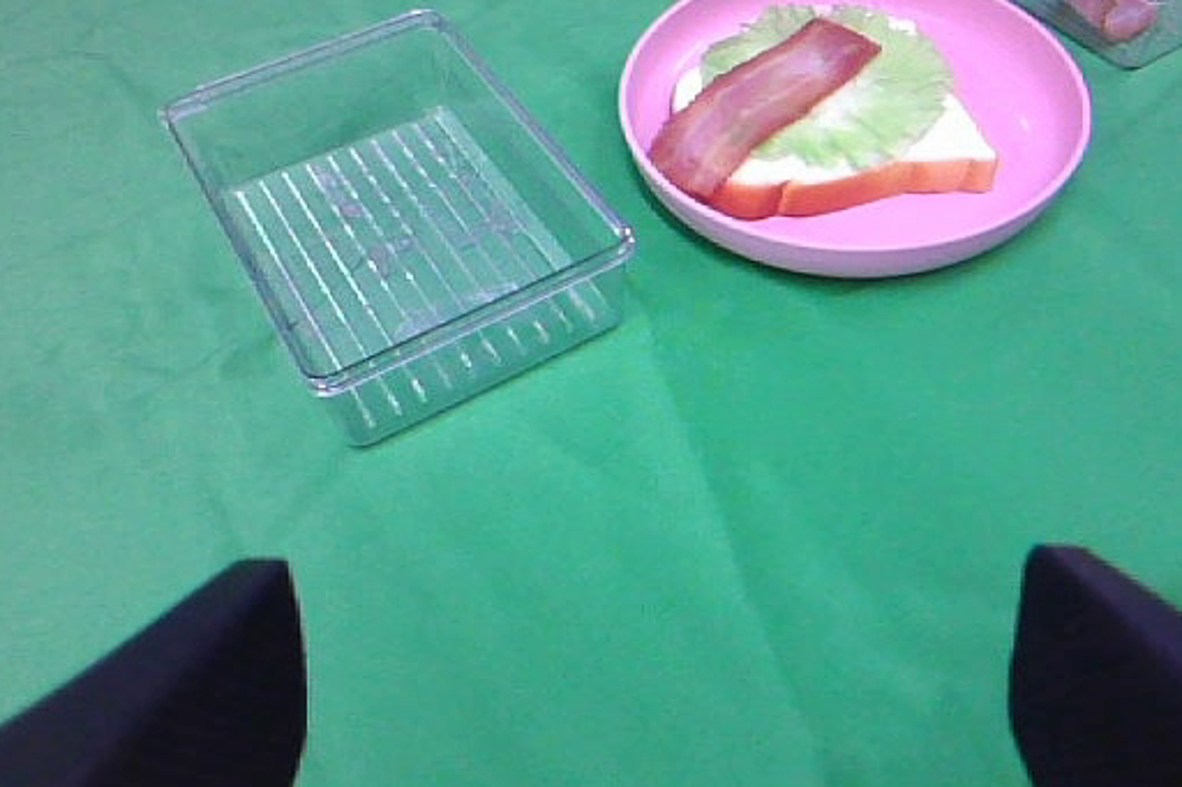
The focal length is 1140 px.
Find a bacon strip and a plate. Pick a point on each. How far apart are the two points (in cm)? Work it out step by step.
Bacon strip: pixel (783, 81), depth ≈ 52.5 cm
Plate: pixel (1019, 81), depth ≈ 54.6 cm
Offset across the image ≈ 11.4 cm
Depth offset = 54.6 − 52.5 = 2.1 cm
Straight-line distance = √(offset across the image² + depth offset²) = √(11.4² + 2.1²) = 11.6 cm
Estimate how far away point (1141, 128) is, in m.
0.543
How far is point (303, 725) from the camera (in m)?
0.123
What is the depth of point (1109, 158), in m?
0.530
